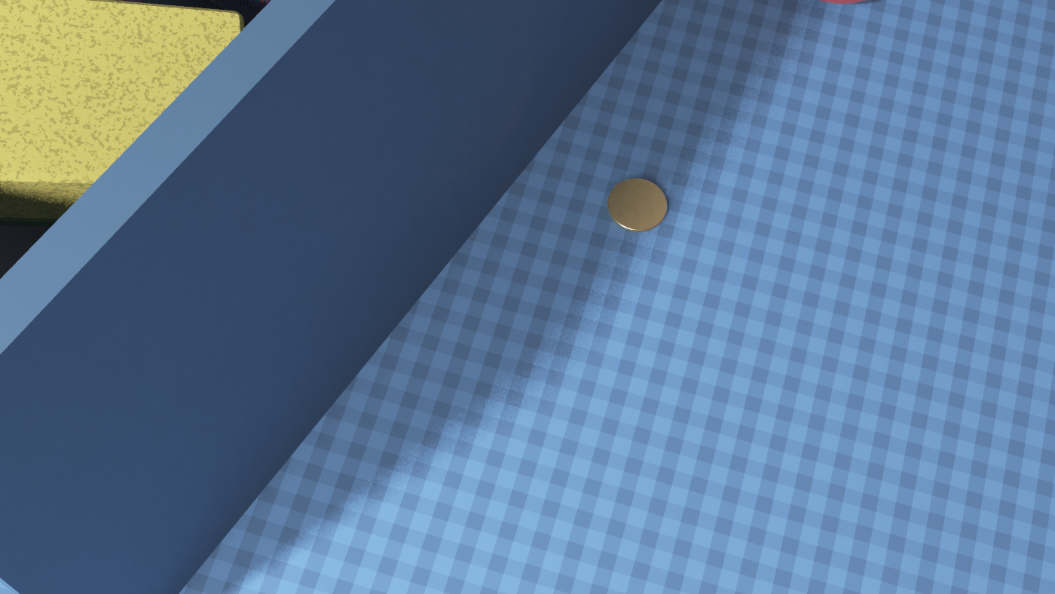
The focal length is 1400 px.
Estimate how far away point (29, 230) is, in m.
0.563
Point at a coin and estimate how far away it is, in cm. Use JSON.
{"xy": [637, 205], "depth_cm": 58.0}
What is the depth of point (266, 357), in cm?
45.0
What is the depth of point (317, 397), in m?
0.519
